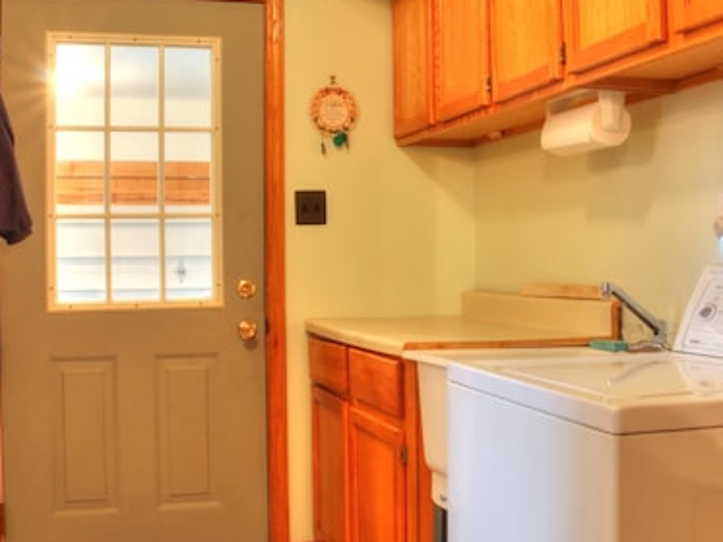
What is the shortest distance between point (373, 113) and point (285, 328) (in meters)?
0.84

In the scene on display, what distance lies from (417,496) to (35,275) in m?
1.59

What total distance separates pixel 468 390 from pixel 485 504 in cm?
22

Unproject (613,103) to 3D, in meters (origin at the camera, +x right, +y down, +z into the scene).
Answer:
(0.63, -0.42, 2.45)

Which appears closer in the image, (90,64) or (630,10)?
(630,10)

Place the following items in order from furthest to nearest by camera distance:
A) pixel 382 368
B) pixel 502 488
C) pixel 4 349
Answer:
pixel 4 349 → pixel 382 368 → pixel 502 488

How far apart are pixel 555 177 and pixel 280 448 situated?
1346 mm

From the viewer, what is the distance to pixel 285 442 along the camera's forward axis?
138 inches

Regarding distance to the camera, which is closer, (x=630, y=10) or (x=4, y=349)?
(x=630, y=10)

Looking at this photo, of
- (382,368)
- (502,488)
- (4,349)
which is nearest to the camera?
(502,488)

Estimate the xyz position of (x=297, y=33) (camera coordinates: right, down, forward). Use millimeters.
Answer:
(-227, -845, 3515)

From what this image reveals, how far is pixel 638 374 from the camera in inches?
71.1

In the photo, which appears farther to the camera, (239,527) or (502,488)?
(239,527)

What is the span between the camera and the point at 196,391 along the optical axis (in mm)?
3449

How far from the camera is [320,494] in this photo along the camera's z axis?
342 cm

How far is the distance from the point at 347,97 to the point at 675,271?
1534mm

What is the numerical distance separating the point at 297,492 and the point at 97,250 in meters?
1.08

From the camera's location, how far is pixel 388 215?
3.61 metres

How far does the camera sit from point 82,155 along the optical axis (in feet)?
11.0

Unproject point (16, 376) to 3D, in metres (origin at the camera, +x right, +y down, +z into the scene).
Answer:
(-1.14, 0.35, 3.33)

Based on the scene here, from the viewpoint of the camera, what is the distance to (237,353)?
137 inches

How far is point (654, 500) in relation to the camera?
1450 millimetres

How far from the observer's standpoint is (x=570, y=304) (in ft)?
9.15
